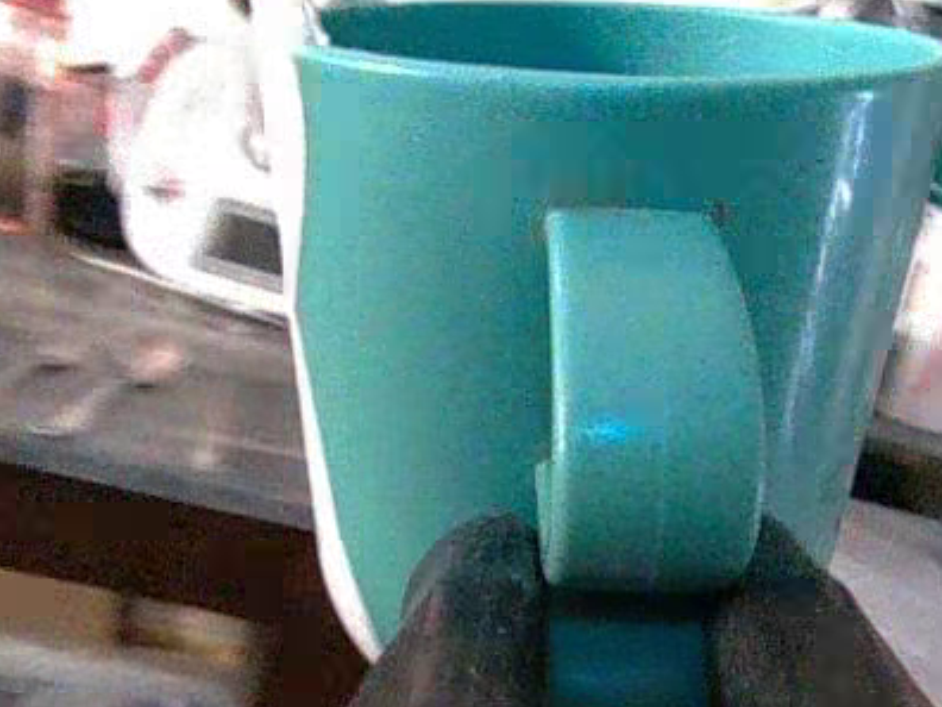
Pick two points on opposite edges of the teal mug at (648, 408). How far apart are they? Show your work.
Physical size ≈ 6.7 cm
Opposite edges: (303, 400), (869, 414)
Size in pixels = sqrt((869 - 303)^2 + (414 - 400)^2) = 566 px
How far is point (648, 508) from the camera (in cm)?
7.1
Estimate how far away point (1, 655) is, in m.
1.012
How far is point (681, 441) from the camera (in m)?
0.070
